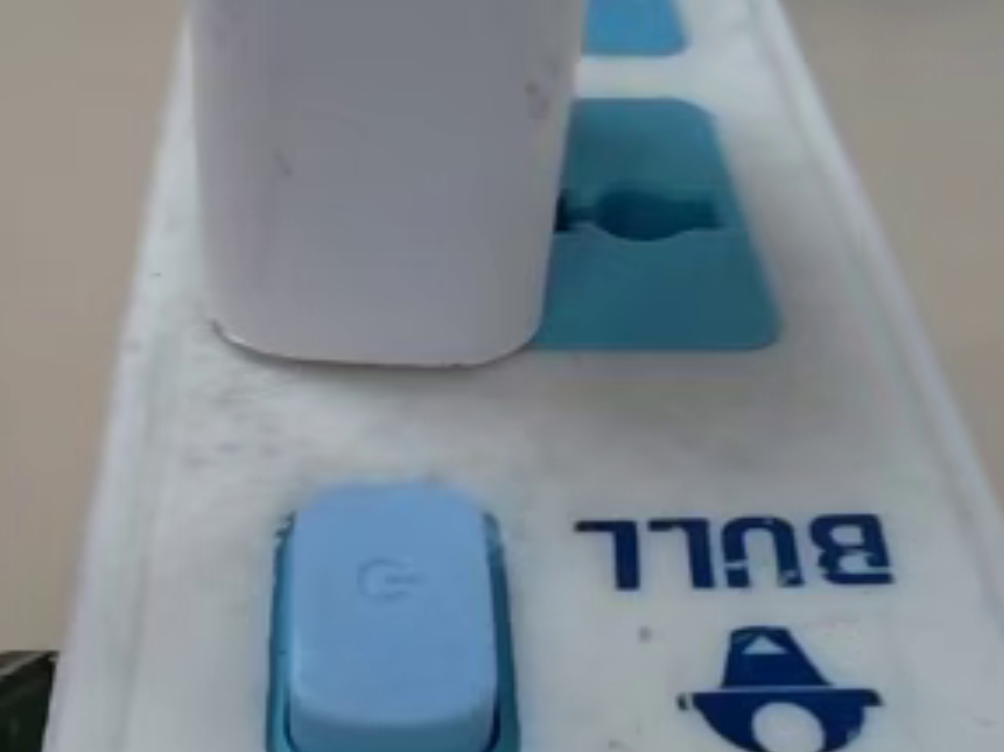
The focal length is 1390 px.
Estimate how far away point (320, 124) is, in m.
0.081
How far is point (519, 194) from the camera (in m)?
0.085
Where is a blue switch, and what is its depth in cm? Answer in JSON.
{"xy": [397, 638], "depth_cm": 7.3}
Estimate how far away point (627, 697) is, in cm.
7.4
